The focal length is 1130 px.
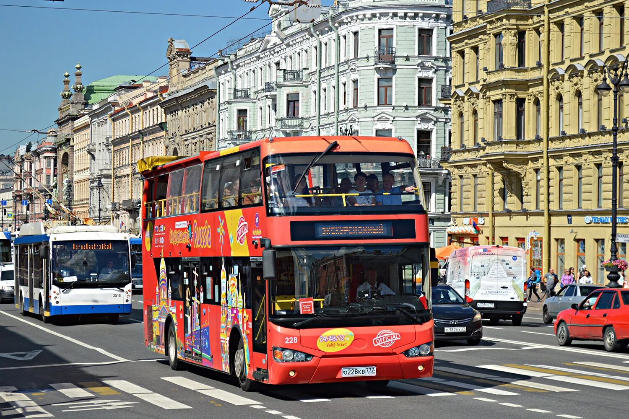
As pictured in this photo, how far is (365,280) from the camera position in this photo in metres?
15.1

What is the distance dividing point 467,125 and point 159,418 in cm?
4958

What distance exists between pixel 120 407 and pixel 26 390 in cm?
303

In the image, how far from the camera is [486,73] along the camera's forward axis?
193 ft

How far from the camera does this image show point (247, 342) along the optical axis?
16047 millimetres

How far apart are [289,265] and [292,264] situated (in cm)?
5

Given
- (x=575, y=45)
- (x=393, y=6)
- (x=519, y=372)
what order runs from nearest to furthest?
(x=519, y=372), (x=575, y=45), (x=393, y=6)

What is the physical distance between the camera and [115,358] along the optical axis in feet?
75.4

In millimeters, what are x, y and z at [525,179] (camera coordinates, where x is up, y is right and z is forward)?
(1523, 10579, 56500)

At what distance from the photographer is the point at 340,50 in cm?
7438

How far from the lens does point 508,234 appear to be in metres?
58.3

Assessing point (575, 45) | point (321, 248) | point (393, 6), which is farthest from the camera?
point (393, 6)

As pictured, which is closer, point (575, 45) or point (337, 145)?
point (337, 145)

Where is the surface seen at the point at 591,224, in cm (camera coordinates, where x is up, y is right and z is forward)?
(-69, 1245, 5078)

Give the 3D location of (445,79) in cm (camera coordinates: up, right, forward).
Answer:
(844, 852, 7312)

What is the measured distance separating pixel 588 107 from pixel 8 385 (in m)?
37.6

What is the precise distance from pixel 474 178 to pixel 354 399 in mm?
46677

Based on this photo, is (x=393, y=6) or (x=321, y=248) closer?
(x=321, y=248)

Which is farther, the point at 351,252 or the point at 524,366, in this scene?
the point at 524,366

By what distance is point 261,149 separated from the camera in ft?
51.8

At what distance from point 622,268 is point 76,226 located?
21208mm

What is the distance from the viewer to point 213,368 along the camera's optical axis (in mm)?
17969

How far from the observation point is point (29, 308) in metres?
37.7
